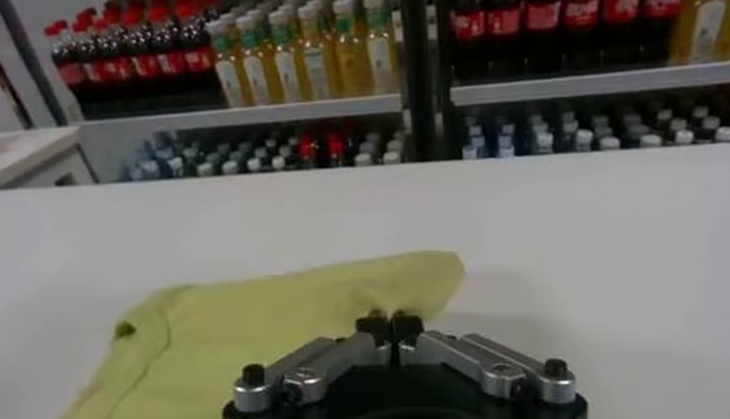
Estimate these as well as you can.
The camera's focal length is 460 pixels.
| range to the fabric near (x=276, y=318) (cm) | 34.7 |
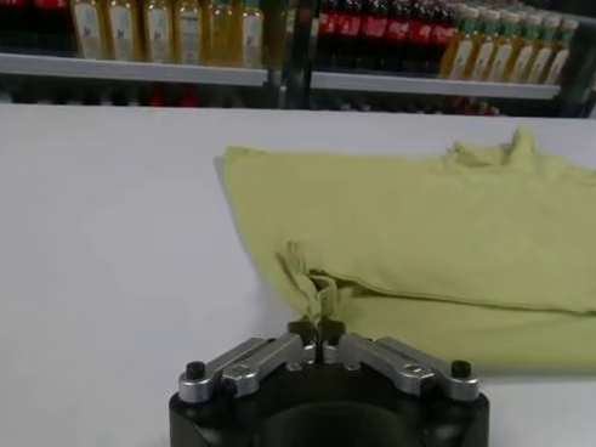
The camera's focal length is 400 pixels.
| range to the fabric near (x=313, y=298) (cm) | 26.2 |
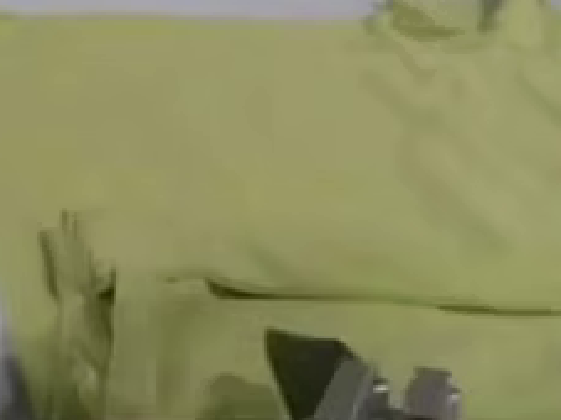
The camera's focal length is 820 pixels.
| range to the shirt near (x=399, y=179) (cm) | 37.5 |
